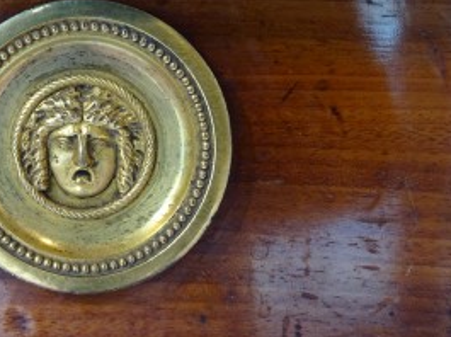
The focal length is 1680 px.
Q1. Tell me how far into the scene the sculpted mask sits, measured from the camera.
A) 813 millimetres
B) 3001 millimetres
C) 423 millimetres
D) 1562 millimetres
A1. C) 423 millimetres

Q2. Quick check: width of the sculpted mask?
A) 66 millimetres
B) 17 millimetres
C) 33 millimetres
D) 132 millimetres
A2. C) 33 millimetres

